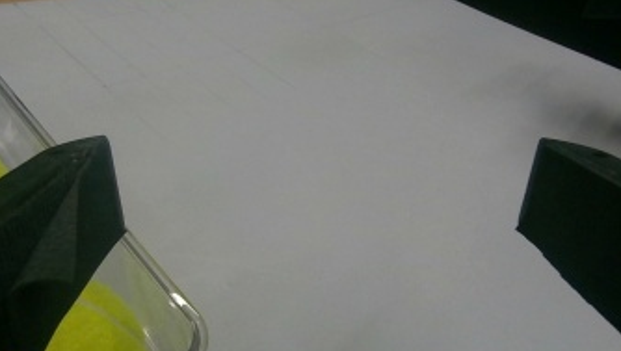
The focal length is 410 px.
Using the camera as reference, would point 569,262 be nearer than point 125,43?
Yes

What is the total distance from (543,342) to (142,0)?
0.43 meters

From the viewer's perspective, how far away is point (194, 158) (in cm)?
24.4

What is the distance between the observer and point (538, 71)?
467 millimetres

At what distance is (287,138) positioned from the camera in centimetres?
27.8

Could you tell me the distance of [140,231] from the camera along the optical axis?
0.650ft

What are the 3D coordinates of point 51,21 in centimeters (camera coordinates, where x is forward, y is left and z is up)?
(33.1, 21.7, 12.9)

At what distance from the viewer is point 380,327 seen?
187 millimetres

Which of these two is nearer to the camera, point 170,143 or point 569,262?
point 569,262

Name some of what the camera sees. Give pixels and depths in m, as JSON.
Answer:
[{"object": "container", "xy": [177, 324], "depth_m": 0.102}]

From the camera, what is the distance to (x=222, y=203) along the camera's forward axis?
0.732ft

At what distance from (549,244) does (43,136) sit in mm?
149

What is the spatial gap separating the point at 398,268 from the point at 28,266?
18.3 centimetres

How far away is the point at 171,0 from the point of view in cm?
40.8

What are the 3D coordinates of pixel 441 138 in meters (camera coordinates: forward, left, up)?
(0.319, -0.103, 0.029)

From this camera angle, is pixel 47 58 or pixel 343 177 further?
pixel 47 58

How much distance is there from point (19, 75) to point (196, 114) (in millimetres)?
122

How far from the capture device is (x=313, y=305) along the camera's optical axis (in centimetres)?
18.8
